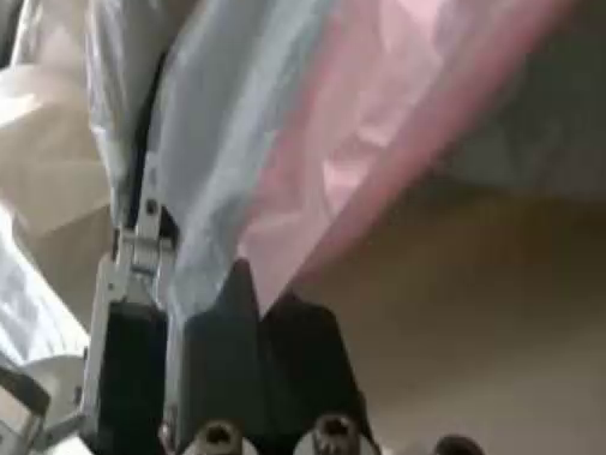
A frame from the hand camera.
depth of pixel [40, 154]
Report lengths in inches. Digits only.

15.3

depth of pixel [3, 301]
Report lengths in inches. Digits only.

14.7

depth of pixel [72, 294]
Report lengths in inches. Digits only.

14.4

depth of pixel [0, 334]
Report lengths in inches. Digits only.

15.2

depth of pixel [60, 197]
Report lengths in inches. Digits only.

15.4

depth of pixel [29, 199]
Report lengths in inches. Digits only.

14.5

